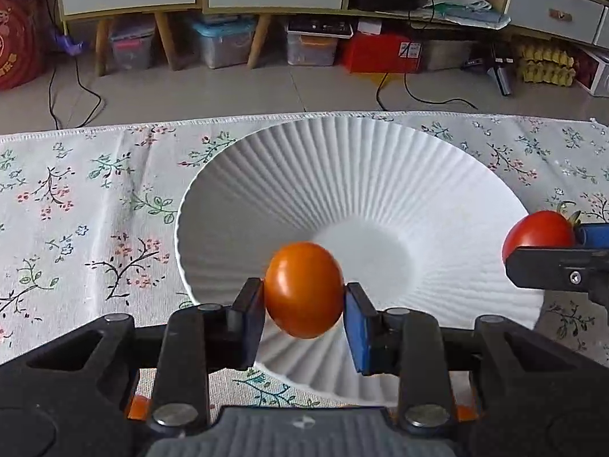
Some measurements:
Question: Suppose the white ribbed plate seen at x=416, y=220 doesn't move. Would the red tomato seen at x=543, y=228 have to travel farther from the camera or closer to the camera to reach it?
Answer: farther

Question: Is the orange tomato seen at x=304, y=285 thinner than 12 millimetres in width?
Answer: no

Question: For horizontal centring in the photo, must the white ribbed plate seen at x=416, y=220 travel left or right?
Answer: left

